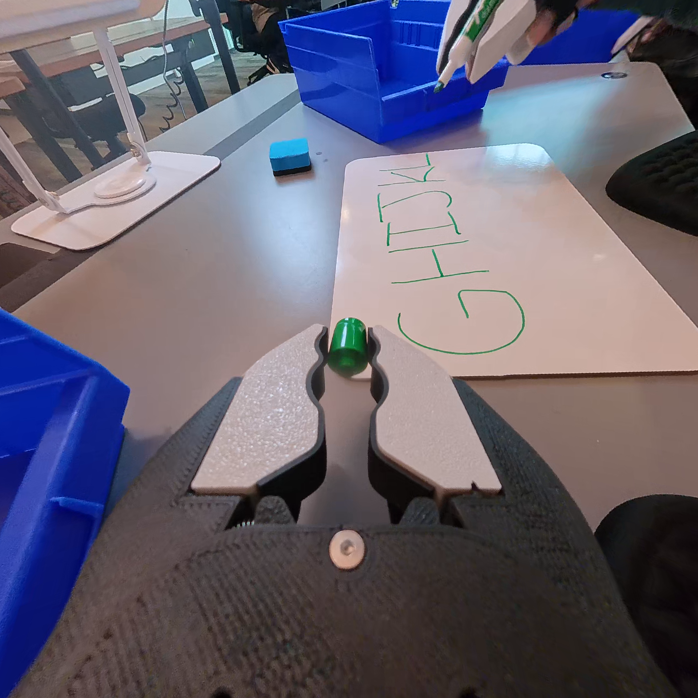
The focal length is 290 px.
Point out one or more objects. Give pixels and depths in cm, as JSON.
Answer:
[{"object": "whiteboard", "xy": [566, 264], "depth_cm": 22.6}, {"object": "blue eraser", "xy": [290, 155], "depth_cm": 35.7}, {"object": "grey table", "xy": [211, 302], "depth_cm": 24.3}, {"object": "green marker cap", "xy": [347, 351], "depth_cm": 12.4}]

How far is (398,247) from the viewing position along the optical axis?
260 mm

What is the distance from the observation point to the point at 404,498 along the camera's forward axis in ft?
0.231

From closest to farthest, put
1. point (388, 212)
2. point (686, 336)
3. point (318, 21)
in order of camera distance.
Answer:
point (686, 336)
point (388, 212)
point (318, 21)

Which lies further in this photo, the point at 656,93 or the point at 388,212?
the point at 656,93

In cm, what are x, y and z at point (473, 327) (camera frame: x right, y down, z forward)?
(8.5, -1.5, 20.0)

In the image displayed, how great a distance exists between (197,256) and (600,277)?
1.120ft

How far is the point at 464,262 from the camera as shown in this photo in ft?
0.786

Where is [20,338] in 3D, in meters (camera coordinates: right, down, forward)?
(-0.140, -0.005, 0.125)

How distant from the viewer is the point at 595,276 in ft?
0.710

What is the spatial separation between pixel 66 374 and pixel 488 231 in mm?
310

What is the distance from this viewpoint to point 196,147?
46.1cm

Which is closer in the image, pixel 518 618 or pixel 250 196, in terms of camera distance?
pixel 518 618

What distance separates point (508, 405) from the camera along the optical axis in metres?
0.166

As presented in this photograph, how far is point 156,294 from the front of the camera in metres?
0.256

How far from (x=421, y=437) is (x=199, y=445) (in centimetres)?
5.6

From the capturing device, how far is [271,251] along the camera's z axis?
0.909 feet

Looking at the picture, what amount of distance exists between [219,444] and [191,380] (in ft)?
0.481
